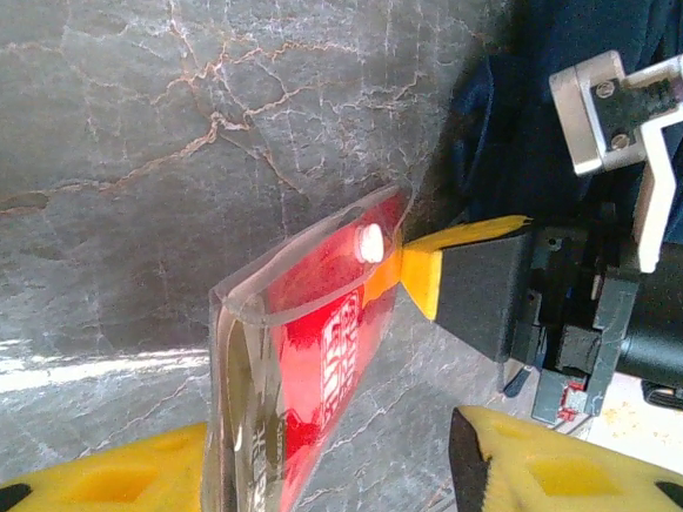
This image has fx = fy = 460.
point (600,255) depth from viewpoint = 18.1 centimeters.
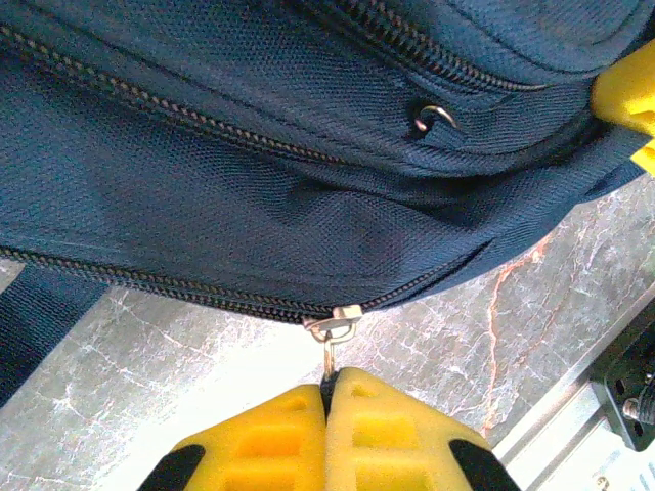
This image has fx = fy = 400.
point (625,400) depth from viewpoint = 24.9 centimeters.
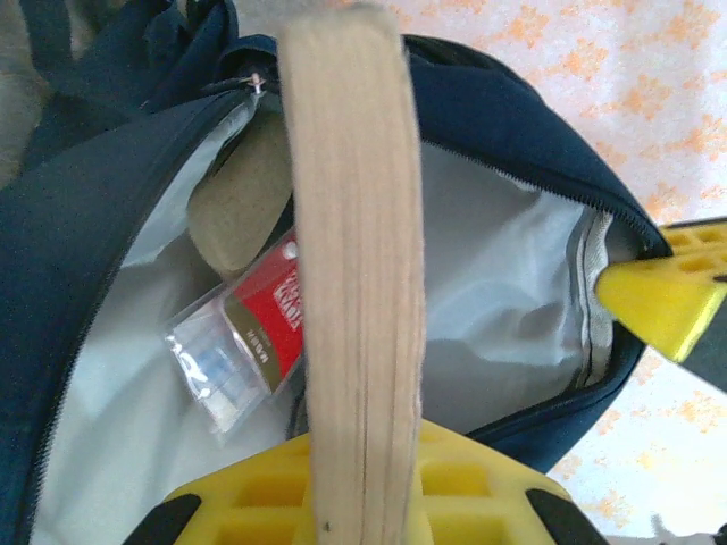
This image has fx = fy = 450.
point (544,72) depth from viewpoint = 62.0 centimeters.
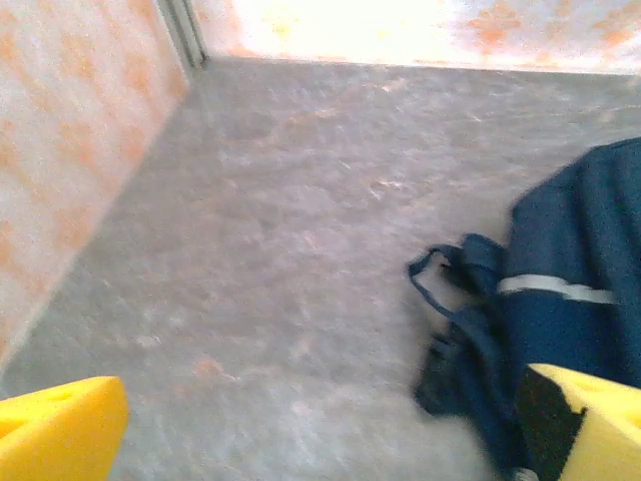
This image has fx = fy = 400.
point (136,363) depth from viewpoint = 31.6 centimeters.
